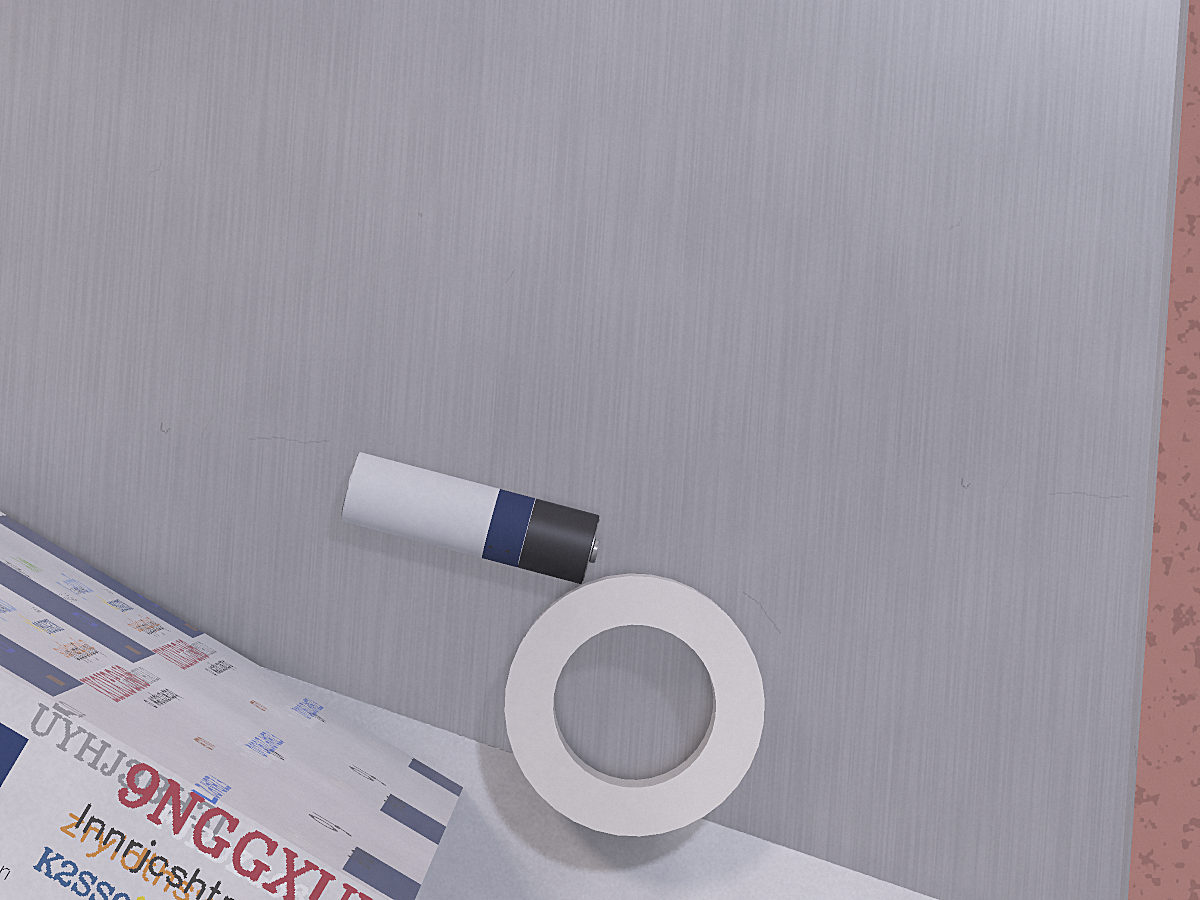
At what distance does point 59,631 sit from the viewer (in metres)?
0.634

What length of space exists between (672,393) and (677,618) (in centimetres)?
4.9

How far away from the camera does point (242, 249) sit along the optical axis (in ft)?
2.530

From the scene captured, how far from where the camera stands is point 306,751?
26.44 inches

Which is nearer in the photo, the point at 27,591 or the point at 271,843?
the point at 271,843

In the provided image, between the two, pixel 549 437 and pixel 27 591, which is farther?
pixel 549 437

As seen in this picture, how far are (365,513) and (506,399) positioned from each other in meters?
0.038

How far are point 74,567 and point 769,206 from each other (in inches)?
6.17

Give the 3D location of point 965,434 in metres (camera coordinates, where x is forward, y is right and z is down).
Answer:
(0.771, 0.074, -0.003)

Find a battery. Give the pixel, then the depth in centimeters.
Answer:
[470,518], 75.6 centimeters

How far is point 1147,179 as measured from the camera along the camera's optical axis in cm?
77.1

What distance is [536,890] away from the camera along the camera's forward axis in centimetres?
76.8

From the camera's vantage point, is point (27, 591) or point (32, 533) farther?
point (32, 533)

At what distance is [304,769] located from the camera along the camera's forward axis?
0.645 m

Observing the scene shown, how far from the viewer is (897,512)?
77.1 centimetres

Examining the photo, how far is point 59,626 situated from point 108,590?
0.330 ft

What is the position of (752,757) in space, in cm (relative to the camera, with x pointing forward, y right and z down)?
(74.9, 3.0, 6.0)

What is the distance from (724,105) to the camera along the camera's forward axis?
30.36 inches
